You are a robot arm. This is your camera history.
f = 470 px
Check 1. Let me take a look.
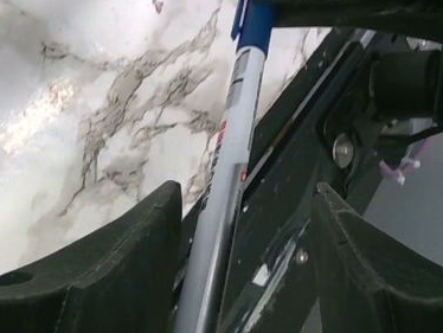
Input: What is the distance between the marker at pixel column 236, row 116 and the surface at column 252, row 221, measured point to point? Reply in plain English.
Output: Going straight from the marker at pixel column 236, row 116 to the surface at column 252, row 221 covers 21.0 centimetres.
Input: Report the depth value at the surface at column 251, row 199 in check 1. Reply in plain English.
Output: Seen from the camera, the surface at column 251, row 199 in check 1 lies at a depth of 33.6 centimetres.
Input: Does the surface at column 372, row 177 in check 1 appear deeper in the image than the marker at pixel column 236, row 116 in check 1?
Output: Yes
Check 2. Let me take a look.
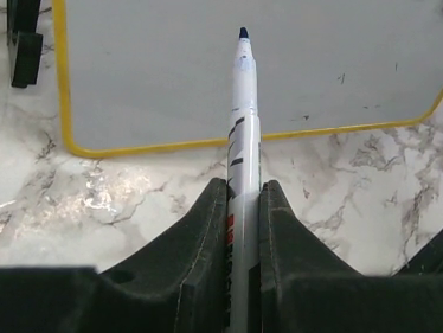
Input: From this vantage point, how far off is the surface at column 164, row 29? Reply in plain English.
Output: From the lens, the surface at column 164, row 29 is about 25.2 centimetres away.
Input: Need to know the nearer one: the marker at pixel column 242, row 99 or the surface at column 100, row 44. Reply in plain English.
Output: Between the marker at pixel column 242, row 99 and the surface at column 100, row 44, the one closer to the camera is the marker at pixel column 242, row 99.
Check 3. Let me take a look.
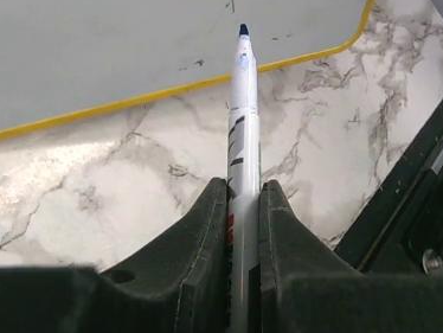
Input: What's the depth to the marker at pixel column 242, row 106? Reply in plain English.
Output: The distance between the lens and the marker at pixel column 242, row 106 is 14.1 centimetres.
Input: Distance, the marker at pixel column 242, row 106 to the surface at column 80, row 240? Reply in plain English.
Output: From the marker at pixel column 242, row 106 to the surface at column 80, row 240 it is 16.4 centimetres.
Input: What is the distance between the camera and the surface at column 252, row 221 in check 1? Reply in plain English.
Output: The distance from the camera to the surface at column 252, row 221 in check 1 is 33.8 centimetres.
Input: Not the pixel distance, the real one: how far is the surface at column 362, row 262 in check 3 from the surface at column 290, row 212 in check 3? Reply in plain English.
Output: The direct distance between the surface at column 362, row 262 in check 3 and the surface at column 290, row 212 in check 3 works out to 29.3 centimetres.
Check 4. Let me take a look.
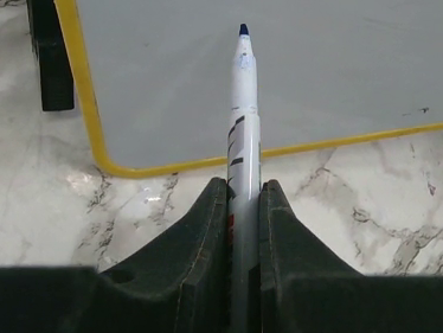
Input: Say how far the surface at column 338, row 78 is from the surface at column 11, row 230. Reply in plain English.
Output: A straight line from the surface at column 338, row 78 to the surface at column 11, row 230 would be 15.4 centimetres long.
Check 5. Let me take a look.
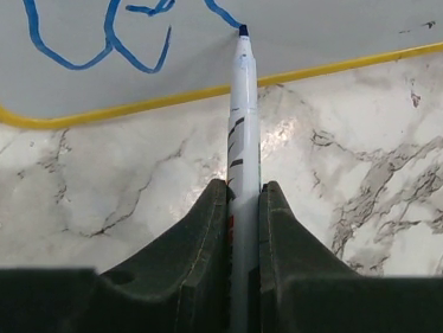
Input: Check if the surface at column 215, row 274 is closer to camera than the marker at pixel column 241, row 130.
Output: Yes
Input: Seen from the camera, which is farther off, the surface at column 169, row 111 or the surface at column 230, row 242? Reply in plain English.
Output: Seen from the camera, of the surface at column 169, row 111 and the surface at column 230, row 242 the further one is the surface at column 169, row 111.
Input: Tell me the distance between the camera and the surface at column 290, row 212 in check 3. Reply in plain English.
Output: The camera sees the surface at column 290, row 212 in check 3 at a depth of 11.5 centimetres.
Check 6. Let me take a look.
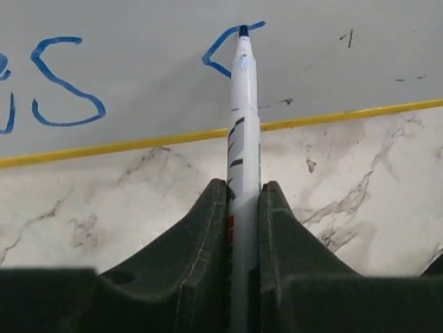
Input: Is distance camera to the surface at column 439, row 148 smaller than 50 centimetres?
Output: Yes
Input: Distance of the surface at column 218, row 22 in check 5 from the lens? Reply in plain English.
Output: The estimated depth of the surface at column 218, row 22 in check 5 from the camera is 14.2 centimetres.
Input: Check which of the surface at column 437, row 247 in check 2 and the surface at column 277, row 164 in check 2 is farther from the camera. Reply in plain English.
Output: Of the pair the surface at column 437, row 247 in check 2 and the surface at column 277, row 164 in check 2, the one farther out is the surface at column 437, row 247 in check 2.
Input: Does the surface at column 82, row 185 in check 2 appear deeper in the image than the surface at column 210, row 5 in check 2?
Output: Yes
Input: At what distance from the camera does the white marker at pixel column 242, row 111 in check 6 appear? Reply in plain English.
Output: In camera coordinates, the white marker at pixel column 242, row 111 in check 6 has a depth of 14.2 centimetres.
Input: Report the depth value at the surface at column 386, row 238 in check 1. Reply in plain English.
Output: From where the picture was taken, the surface at column 386, row 238 in check 1 is about 9.6 centimetres away.
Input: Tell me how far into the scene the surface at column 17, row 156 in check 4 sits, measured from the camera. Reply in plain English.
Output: The camera is separated from the surface at column 17, row 156 in check 4 by 20.9 centimetres.
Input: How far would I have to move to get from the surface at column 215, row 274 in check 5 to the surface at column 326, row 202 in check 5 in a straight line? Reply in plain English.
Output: Measured in 3D, the distance from the surface at column 215, row 274 in check 5 to the surface at column 326, row 202 in check 5 is 14.2 centimetres.
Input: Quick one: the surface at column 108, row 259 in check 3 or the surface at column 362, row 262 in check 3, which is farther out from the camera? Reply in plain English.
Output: When the surface at column 362, row 262 in check 3 and the surface at column 108, row 259 in check 3 are compared by camera distance, the farther is the surface at column 362, row 262 in check 3.
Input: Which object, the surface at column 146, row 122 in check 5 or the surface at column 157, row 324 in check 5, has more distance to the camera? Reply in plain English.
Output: Of the surface at column 146, row 122 in check 5 and the surface at column 157, row 324 in check 5, the one farther from the camera is the surface at column 146, row 122 in check 5.
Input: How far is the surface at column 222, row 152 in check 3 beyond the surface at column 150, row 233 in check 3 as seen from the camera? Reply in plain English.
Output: The extra depth of the surface at column 222, row 152 in check 3 over the surface at column 150, row 233 in check 3 is 4.6 centimetres.
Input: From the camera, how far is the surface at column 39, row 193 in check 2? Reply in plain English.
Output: The camera's distance to the surface at column 39, row 193 in check 2 comes out to 28.1 centimetres.
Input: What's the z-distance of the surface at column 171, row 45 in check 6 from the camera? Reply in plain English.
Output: The depth of the surface at column 171, row 45 in check 6 is 15.3 centimetres.
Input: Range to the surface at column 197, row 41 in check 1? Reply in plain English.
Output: The z-distance from the camera to the surface at column 197, row 41 in check 1 is 28.8 centimetres.
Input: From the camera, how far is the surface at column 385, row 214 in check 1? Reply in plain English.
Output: The surface at column 385, row 214 in check 1 lies at roughly 46.6 centimetres from the camera.
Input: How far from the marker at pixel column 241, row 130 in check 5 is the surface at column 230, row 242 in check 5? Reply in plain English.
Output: A straight line from the surface at column 230, row 242 in check 5 to the marker at pixel column 241, row 130 in check 5 would be 3.5 centimetres long.
